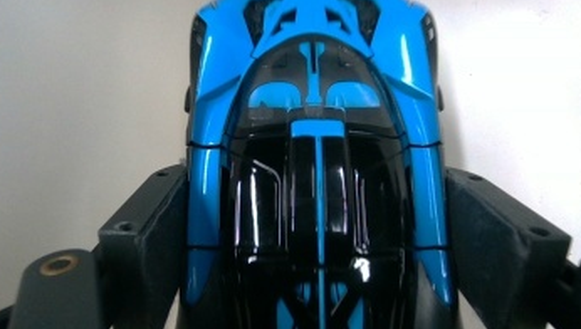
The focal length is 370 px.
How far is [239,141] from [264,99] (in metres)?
0.01

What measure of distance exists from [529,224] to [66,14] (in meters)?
0.24

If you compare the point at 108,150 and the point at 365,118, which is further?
the point at 108,150

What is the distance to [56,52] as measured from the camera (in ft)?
0.67

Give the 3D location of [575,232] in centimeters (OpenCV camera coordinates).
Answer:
(11.8, 2.8, 15.6)

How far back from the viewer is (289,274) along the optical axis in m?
0.08

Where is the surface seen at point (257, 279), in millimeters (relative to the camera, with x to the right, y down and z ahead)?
(-7, 24, 77)

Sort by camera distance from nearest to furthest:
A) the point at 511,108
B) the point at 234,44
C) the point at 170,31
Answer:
the point at 234,44 < the point at 511,108 < the point at 170,31

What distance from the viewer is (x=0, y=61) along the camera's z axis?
0.21m

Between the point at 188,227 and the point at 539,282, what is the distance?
71 mm

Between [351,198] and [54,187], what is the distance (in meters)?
0.19

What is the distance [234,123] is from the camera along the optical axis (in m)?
0.09

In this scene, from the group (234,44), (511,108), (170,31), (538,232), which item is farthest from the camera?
(170,31)

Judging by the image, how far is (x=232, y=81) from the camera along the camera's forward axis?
8.8 centimetres

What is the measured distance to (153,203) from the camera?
7.4 cm

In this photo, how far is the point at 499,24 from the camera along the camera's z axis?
0.17 meters

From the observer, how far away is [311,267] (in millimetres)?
77

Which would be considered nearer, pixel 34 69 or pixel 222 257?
pixel 222 257

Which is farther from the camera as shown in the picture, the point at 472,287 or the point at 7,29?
the point at 7,29

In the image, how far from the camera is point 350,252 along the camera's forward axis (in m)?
0.08

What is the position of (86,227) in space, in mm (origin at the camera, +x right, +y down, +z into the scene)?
(-110, 34, 193)

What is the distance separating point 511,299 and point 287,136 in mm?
54
